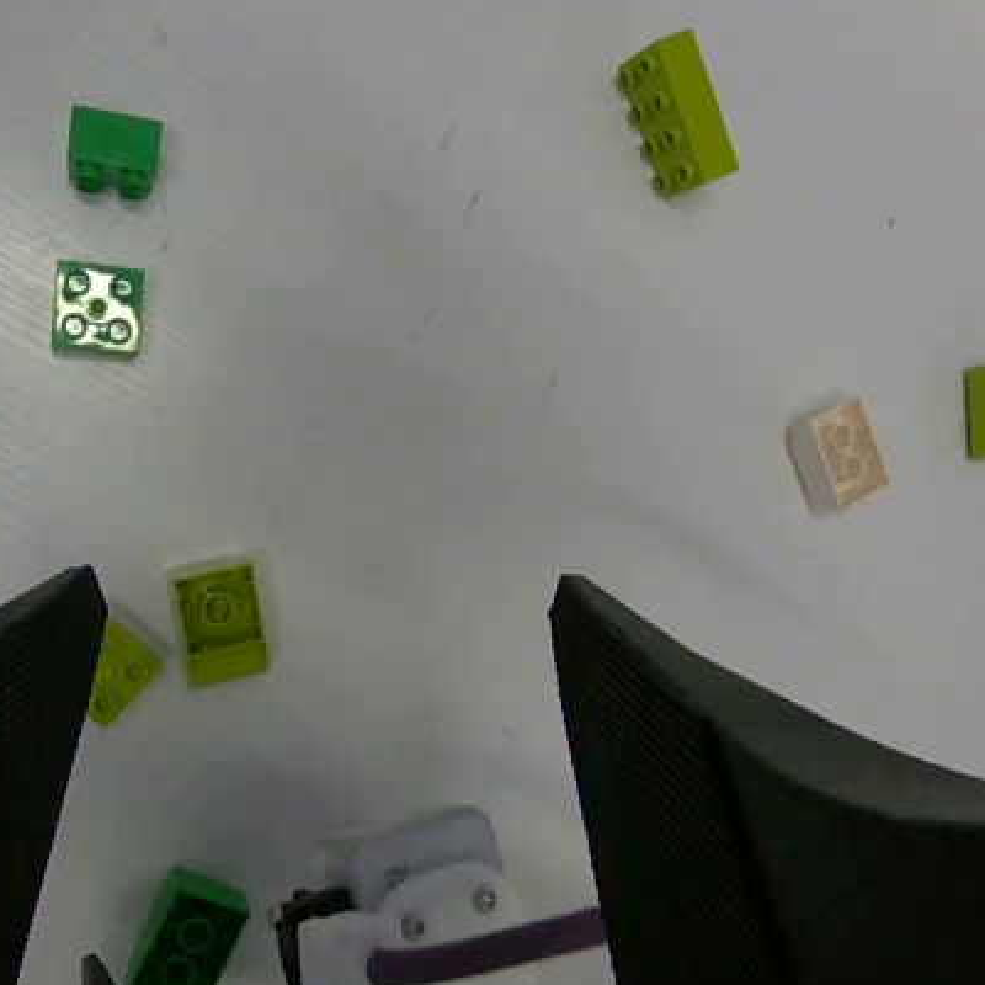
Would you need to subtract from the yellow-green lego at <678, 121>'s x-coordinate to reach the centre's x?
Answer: yes
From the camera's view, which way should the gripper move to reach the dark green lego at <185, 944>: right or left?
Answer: left
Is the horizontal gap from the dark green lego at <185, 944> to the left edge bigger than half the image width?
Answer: no
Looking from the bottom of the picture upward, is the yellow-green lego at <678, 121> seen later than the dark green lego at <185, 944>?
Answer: yes
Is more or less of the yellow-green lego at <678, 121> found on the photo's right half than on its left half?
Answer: more
